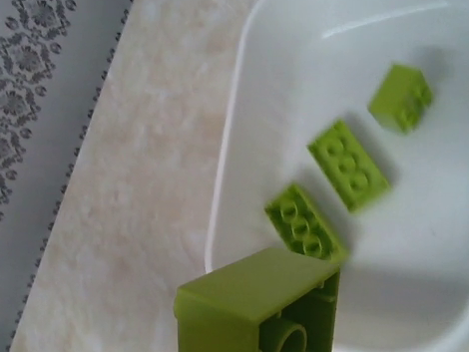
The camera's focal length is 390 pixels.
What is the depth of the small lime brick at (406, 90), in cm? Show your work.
Physical span ≈ 3.9 cm
Endpoints: (385, 128), (419, 70)
Span in the image = √((419 − 385)² + (128 − 70)²) = 67 px
Distance from the camera = focal length × physical span ÷ span in the image = 390 × 3.9 ÷ 67 = 22.7 cm
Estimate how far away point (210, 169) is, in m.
0.366
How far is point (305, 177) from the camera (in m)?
0.300
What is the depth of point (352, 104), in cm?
28.7
